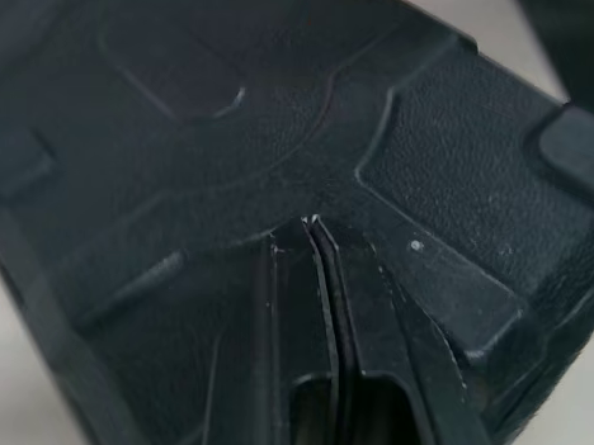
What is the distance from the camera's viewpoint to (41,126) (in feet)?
0.398

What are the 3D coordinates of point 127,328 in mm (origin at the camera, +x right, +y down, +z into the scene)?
(-32, 20, 93)

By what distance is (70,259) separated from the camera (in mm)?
102

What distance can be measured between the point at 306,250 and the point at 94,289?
0.043 meters

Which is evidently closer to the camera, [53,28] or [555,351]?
[555,351]

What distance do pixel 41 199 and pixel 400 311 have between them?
3.27 inches

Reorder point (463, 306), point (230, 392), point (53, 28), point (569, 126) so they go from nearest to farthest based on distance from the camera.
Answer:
point (230, 392), point (463, 306), point (569, 126), point (53, 28)

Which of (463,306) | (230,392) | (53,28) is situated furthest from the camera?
(53,28)

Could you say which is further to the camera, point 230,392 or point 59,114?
point 59,114

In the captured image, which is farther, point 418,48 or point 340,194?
point 418,48

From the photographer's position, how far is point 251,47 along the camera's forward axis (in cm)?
13.3

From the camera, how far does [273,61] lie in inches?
5.10

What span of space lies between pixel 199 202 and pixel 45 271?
35 mm

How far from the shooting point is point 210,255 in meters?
0.100

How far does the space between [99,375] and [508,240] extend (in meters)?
0.082

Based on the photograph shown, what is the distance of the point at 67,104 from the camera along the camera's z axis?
12.5cm

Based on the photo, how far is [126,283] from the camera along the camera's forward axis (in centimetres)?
9.8

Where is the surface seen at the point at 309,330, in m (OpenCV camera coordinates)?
(0.001, 0.014, 0.067)

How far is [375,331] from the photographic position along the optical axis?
0.217 ft

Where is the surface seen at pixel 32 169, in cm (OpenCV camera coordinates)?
(-6.2, -1.3, 11.4)

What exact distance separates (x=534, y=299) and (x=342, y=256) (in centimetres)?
3.9

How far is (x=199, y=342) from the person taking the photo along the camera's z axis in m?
0.090
